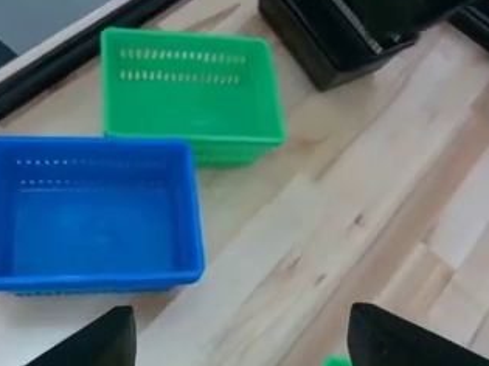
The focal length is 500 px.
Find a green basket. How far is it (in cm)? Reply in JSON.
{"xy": [188, 87], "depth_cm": 50.0}
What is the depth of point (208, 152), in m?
0.446
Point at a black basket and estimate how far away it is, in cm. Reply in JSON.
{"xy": [340, 51], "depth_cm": 50.6}
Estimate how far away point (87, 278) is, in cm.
34.1
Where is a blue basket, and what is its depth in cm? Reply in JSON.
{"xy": [89, 228], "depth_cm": 42.0}
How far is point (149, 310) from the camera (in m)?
0.416
